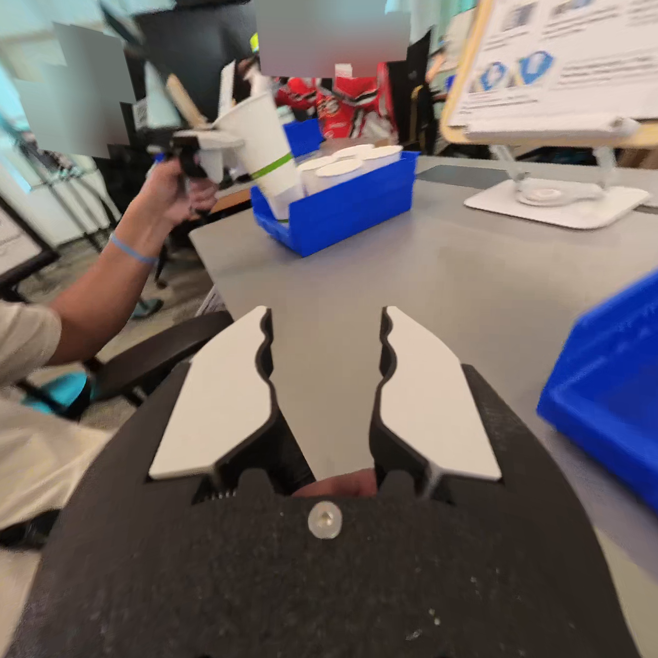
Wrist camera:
The white stand near (555, 199) nearer to the lens than the point at (22, 400)? Answer yes or no. -> Yes
The point at (289, 102) nearer to the lens than the held cup near (263, 142)? Answer yes or no. -> No
The point at (490, 474) nearer to the lens than the point at (579, 19)? Answer yes or no. -> Yes
The point at (466, 459) nearer to the lens than the point at (340, 296)? Answer yes or no. -> Yes
What's the camera depth reading for the grey table near (391, 270), in mm? Tell me briefly. -> Around 423 mm.
what is distance of the point at (522, 49) to the camera
Use mm. Tell me briefly. -> 386 mm.
In three-dimensional space, how far apart are the white stand near (555, 199) and the held cup near (263, 142), in mm? Tell me briefly. -> Straight line: 481 mm.
